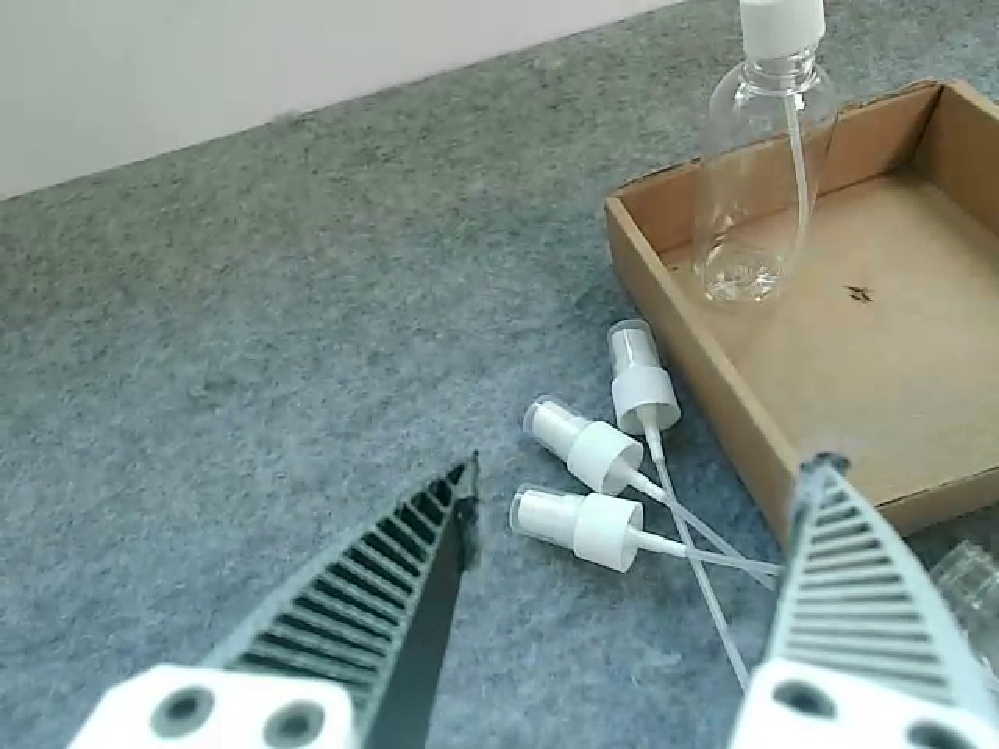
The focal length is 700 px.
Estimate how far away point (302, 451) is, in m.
0.284
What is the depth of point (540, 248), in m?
0.330
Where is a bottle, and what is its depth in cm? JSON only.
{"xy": [757, 191], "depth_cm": 24.8}
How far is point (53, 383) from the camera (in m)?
0.329
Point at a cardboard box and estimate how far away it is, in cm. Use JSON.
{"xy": [871, 362], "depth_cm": 26.4}
